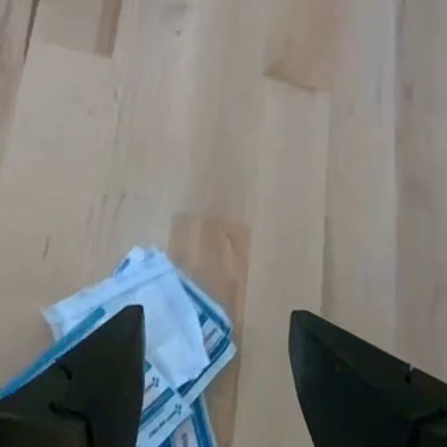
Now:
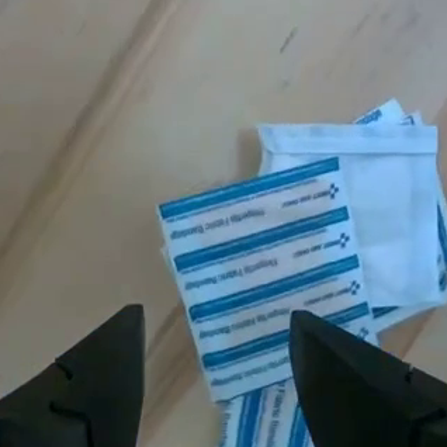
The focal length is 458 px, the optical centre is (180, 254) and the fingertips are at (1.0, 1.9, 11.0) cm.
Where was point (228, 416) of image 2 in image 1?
out of view
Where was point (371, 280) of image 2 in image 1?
[166, 370]
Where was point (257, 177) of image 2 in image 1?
[55, 343]
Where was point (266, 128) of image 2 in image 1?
[50, 309]
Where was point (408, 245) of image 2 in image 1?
[180, 336]
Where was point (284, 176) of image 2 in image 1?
[71, 334]
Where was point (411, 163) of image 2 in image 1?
[157, 283]
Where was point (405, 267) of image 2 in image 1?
[190, 349]
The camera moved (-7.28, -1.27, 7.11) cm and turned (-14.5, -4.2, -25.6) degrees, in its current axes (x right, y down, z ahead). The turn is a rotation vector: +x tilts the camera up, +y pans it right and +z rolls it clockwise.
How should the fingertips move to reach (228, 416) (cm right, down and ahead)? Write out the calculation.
Same point in image 1: out of view, so can't triangulate
Estimated depth: about 17.6 cm
Right of the camera = (x - centre x) * depth / focal length = (228 - 180) * 17.6 / 458 = 1.8 cm
Down from the camera = (y - centre y) * depth / focal length = (416 - 254) * 17.6 / 458 = 6.2 cm
From the fingertips = (right, down, depth) - fingertips = (1.8, 6.2, 17.6) - (1.0, 1.9, 11.0) = (0.8, 4.3, 6.6) cm
Between the fingers? no
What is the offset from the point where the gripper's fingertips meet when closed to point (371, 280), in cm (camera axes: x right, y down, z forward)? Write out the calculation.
Same point in image 1: (166, 370)
Lens distortion: small
With the camera's turn undone = (166, 370) rotated by (14.5, 4.2, 25.6) degrees = (176, 246)
Disparity in x = 176 - 371 = -195 px
Pixels from centre = 176 - 180 = -4 px
Depth = (focal length * move right - pixels from centre * move ahead) / disparity = (458 * (-7.28) - (-4) * 7.11) / (-195) = (-3334.24 - (-28.44)) / (-195) = -3305.8 / (-195) = 17.0 cm
Right of the camera = (x - centre x) * depth / focal length = (371 - 180) * 17.0 / 458 = 7.1 cm
Down from the camera = (y - centre y) * depth / focal length = (280 - 254) * 17.0 / 458 = 1.0 cm
From the fingertips = (right, down, depth) - fingertips = (7.1, 1.0, 17.0) - (1.0, 1.9, 11.0) = (6.1, -0.9, 6.0) cm
Between the fingers? no
